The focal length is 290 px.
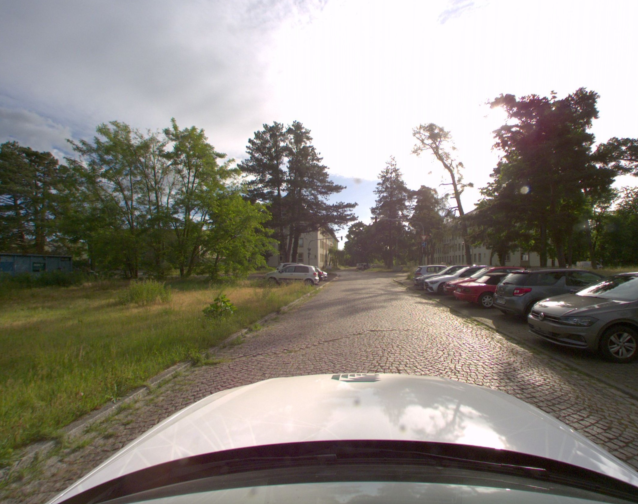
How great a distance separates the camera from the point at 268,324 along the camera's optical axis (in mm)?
8016

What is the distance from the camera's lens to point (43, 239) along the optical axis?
47.1m

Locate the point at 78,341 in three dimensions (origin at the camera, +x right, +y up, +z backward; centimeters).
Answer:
(-395, -148, -532)

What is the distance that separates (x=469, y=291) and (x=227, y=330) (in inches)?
319

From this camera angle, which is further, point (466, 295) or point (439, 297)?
point (439, 297)

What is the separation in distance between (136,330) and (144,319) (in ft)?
7.72

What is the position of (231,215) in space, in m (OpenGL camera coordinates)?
(-5.03, 2.11, -18.21)

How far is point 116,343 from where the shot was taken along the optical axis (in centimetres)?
550

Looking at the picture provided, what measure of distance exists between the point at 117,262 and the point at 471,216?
75.5ft

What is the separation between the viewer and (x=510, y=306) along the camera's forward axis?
7.37 metres

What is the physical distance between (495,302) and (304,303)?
7243mm

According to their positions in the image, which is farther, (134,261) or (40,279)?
(134,261)

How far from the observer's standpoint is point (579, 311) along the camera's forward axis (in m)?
4.41

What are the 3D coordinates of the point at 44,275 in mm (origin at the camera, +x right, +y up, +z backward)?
(-13502, -1177, -16246)

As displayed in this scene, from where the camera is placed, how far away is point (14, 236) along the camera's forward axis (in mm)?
42888

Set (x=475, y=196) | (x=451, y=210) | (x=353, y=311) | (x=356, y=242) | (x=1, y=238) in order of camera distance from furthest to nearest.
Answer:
(x=356, y=242) → (x=1, y=238) → (x=451, y=210) → (x=475, y=196) → (x=353, y=311)

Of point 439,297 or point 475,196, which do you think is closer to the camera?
point 439,297

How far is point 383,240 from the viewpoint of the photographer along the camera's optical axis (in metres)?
60.0

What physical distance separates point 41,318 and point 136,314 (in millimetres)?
2360

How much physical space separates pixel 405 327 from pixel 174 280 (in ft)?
50.1

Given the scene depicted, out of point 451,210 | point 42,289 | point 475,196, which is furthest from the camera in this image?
point 451,210

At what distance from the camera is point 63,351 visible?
5.21 meters

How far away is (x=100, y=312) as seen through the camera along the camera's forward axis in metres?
9.65
